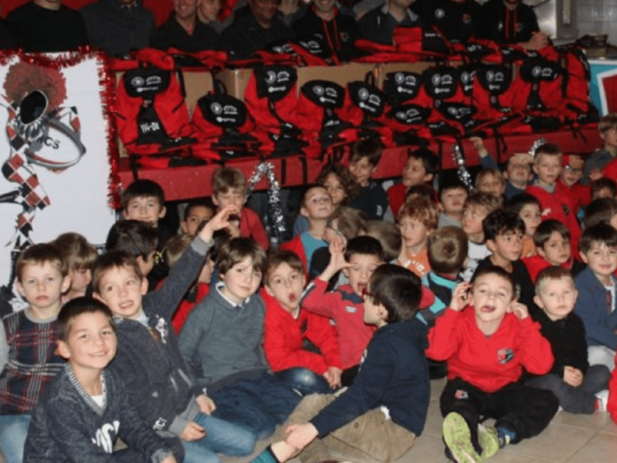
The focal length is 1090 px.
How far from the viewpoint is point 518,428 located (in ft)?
14.4

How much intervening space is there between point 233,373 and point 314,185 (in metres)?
1.84

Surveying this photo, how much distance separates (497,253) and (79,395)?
2425 mm

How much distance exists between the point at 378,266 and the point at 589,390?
1.11 meters

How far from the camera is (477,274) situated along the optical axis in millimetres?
4502

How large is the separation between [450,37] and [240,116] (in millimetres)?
2669

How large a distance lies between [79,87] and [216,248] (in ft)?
3.98

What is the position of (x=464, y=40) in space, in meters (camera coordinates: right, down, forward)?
(1.29, -1.59, 8.98)

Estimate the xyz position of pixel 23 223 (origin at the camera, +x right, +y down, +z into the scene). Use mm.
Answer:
(-1474, -42, 5835)

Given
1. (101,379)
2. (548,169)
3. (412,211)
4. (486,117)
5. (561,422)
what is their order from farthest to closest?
(486,117) → (548,169) → (412,211) → (561,422) → (101,379)

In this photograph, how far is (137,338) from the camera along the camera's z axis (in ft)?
14.1

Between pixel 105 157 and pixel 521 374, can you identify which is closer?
pixel 521 374

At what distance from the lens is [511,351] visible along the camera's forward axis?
4567mm

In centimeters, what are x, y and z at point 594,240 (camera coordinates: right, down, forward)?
(134, 4, 504)

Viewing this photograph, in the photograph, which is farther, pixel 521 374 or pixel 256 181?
pixel 256 181

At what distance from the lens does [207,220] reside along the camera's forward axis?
581 cm

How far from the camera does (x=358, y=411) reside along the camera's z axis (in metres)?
4.19

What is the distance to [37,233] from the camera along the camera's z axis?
5893 millimetres

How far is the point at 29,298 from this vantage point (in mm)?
4469

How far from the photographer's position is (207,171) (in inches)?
259

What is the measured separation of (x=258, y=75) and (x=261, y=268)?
2707mm

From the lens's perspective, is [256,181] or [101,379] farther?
[256,181]

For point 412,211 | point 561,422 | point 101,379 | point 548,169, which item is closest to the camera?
point 101,379
